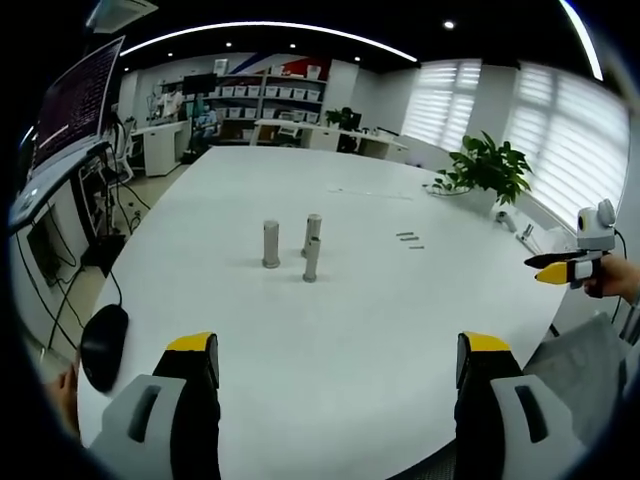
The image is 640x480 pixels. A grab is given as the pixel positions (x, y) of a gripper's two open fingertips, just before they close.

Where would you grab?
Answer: [[261, 250], [279, 237]]

